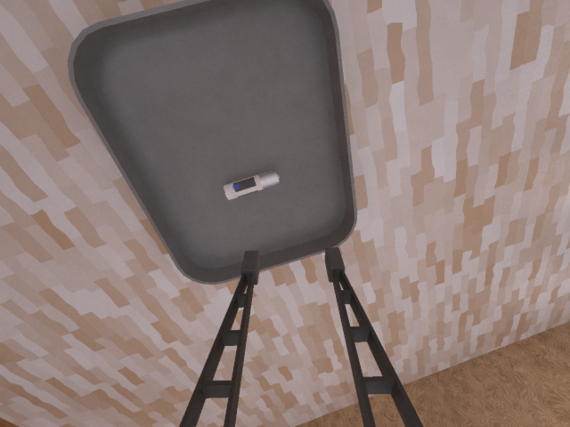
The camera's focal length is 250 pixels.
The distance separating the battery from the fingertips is 4 in.
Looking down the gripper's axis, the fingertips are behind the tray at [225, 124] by 4 in.
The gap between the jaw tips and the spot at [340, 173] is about 5 in.
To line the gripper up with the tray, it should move 2 in left and 2 in up.
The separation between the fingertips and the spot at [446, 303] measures 15 in.
